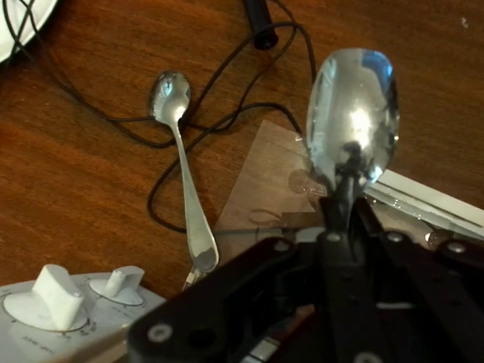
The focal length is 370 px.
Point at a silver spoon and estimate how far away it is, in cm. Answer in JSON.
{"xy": [171, 88], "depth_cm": 34.7}
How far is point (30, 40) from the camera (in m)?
0.373
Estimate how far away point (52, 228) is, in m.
0.343
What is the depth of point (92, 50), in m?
0.369
